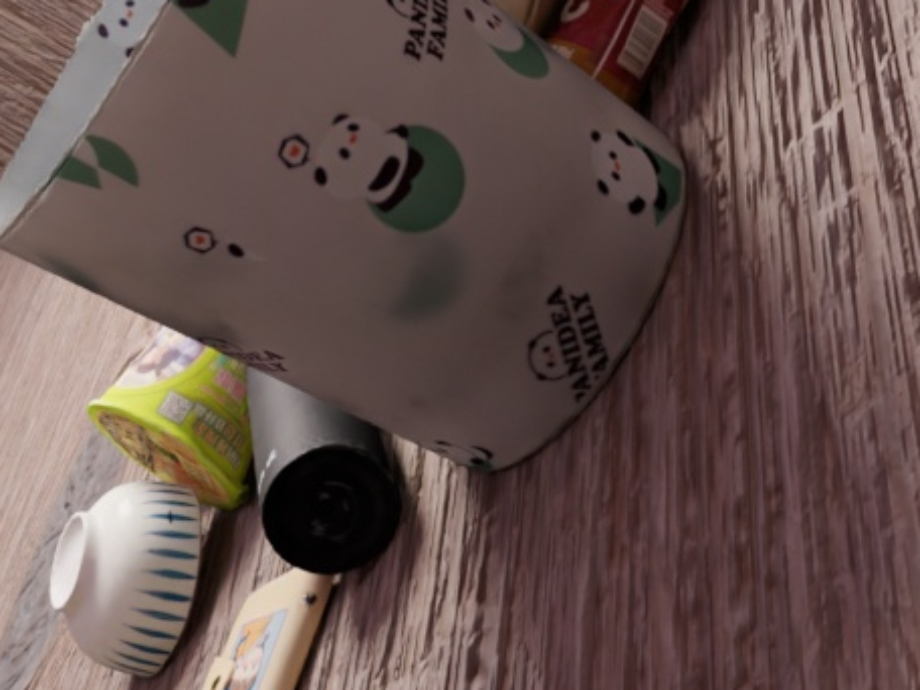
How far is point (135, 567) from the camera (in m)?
1.088
